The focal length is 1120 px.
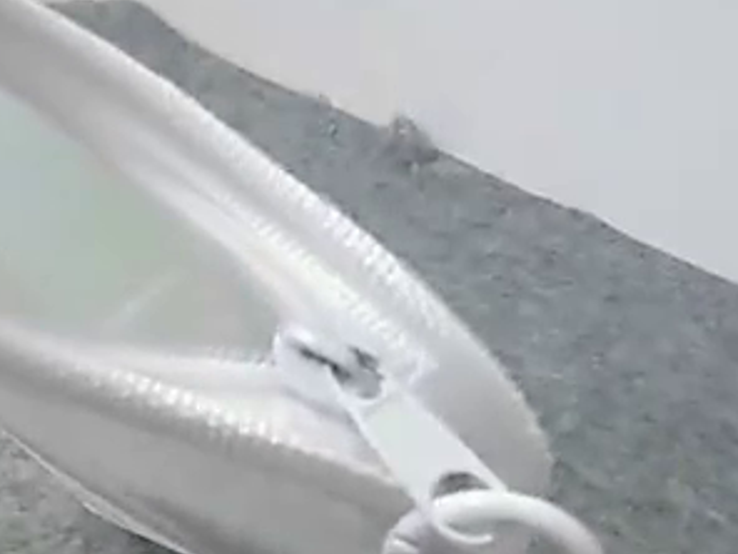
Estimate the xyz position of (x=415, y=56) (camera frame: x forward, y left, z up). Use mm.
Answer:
(534, -22, 102)

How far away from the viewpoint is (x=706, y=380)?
1.285ft

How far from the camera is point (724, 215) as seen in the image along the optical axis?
1.507 feet

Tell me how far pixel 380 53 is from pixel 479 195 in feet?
0.333

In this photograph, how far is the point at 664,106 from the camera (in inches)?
18.17

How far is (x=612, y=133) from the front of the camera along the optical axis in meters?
0.481

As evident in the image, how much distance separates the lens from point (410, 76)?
0.539m

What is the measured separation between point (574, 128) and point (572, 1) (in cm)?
5.3

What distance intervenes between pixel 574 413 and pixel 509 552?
0.260 meters

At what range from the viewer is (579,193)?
0.499 metres

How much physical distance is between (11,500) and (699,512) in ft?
0.669

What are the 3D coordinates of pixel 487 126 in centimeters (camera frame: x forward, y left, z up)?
(52.0, -5.4, 6.9)

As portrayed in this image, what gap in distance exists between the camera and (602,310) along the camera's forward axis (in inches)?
16.62

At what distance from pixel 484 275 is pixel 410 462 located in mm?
323

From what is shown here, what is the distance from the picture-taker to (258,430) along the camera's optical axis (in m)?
0.122

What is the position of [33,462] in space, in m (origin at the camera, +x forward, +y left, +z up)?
(0.333, 0.100, -0.055)

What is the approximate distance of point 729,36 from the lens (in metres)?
0.434
